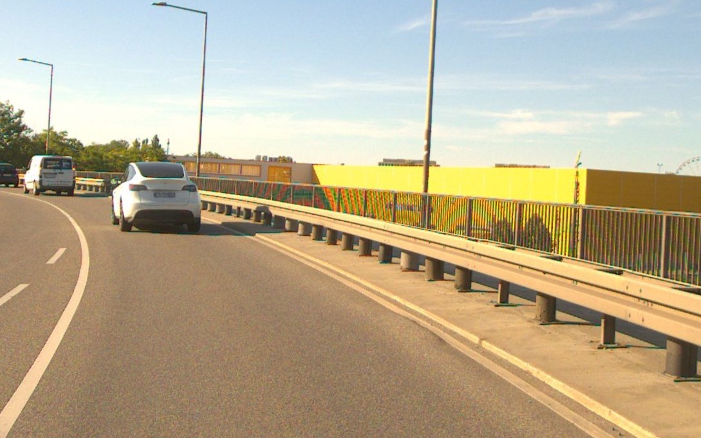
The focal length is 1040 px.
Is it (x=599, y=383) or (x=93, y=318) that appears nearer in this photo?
(x=599, y=383)

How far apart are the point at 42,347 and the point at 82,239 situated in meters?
13.3

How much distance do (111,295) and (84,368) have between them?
4464mm

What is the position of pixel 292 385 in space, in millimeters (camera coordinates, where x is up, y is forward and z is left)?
(-1112, 7341, 408)

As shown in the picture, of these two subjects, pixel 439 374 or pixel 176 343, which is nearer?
pixel 439 374

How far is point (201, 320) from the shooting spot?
10402 millimetres

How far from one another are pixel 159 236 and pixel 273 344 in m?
14.3

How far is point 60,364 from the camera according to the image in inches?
310

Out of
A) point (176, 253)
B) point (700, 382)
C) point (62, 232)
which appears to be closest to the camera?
point (700, 382)

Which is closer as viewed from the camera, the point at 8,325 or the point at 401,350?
the point at 401,350

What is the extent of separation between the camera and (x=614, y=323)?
8.94 metres

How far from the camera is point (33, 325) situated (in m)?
9.83

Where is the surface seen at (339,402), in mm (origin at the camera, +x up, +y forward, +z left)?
(-1147, 6882, 74)

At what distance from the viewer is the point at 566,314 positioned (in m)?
10.4

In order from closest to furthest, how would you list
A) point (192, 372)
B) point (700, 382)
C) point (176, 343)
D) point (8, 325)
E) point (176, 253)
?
point (700, 382) → point (192, 372) → point (176, 343) → point (8, 325) → point (176, 253)

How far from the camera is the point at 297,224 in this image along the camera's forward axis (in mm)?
24398

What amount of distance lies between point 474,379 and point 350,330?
2443 mm

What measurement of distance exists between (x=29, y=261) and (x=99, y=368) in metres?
9.35

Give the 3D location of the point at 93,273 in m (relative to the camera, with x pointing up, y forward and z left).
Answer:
(-0.76, 14.84, 3.72)

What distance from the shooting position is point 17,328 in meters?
9.54

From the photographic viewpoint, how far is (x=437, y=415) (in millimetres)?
6560

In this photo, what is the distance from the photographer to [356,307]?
11.5 meters

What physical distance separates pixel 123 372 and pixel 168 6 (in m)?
42.0
